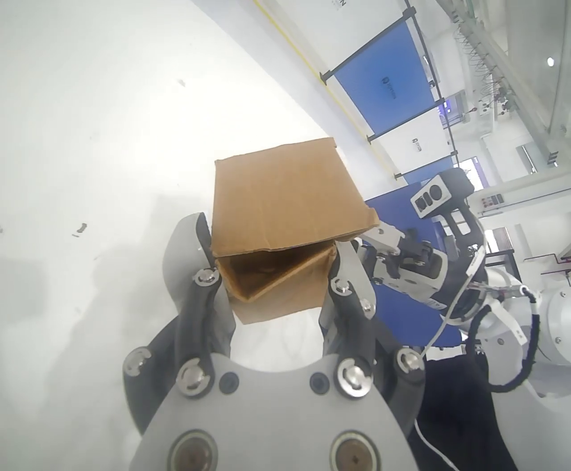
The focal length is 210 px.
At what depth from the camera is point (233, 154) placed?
28.5 cm

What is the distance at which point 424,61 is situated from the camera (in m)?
2.535

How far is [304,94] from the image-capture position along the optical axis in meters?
2.287

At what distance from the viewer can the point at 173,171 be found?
0.216 m

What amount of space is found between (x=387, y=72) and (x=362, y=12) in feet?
2.612

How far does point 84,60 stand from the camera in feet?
0.572

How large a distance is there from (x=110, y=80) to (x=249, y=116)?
0.610 ft

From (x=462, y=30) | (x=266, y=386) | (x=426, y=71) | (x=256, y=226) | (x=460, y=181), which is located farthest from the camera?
(x=462, y=30)

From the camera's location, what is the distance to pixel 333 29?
2.315 metres

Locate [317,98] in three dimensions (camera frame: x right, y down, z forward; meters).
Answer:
(0.490, -1.652, 2.532)

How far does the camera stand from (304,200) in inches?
4.28

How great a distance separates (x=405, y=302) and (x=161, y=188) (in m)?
0.530

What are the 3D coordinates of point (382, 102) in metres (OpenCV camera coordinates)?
(1.553, -1.950, 3.044)

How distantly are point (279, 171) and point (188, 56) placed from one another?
0.893 ft

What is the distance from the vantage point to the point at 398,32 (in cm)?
224.0

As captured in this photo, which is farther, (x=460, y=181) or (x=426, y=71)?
(x=426, y=71)

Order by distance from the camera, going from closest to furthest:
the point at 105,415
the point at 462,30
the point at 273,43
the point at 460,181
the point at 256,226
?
the point at 256,226, the point at 105,415, the point at 460,181, the point at 273,43, the point at 462,30

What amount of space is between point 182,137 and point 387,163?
469.1 cm

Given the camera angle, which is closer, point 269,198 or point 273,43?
point 269,198

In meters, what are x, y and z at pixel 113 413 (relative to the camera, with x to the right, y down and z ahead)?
(-0.112, 0.122, 0.135)

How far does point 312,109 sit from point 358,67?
1.061 metres

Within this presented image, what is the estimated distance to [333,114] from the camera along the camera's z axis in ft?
9.108

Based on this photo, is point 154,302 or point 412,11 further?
point 412,11
